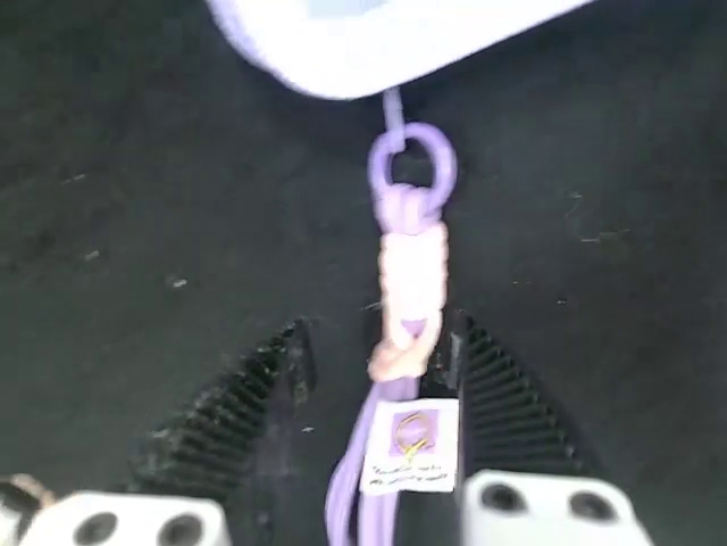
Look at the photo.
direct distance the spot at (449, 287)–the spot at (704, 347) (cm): 8.5
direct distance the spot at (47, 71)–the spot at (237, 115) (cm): 4.6
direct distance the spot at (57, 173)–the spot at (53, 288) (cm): 3.3
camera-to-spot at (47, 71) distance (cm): 12.6
